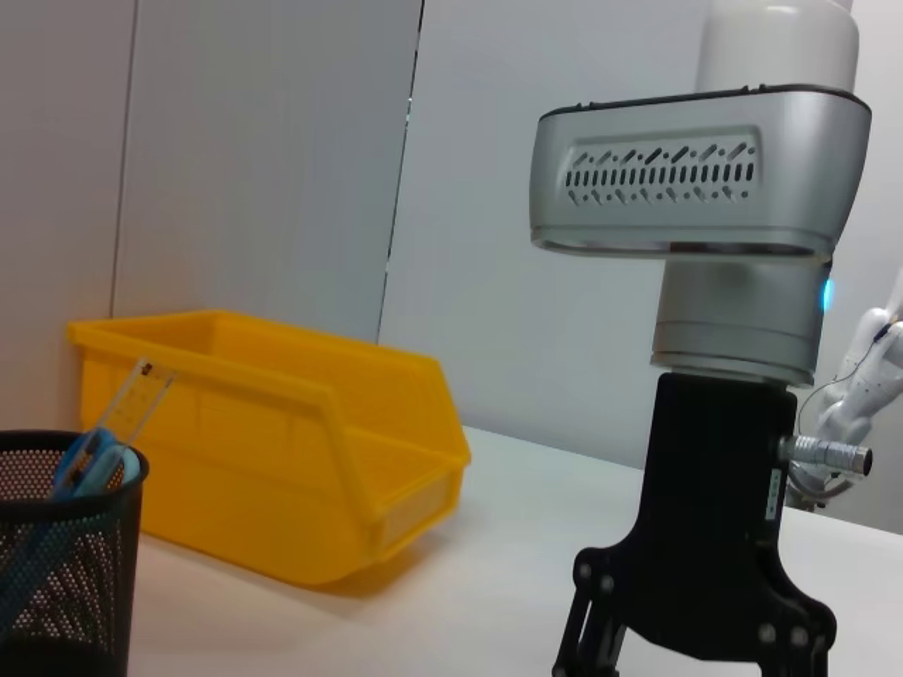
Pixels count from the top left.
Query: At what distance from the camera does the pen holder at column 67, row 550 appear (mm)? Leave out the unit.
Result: 308
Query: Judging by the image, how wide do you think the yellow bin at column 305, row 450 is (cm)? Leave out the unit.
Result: 23.9
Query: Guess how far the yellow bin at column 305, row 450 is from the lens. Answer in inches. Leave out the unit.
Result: 18.1
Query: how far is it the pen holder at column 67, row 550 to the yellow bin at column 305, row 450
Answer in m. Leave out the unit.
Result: 0.164
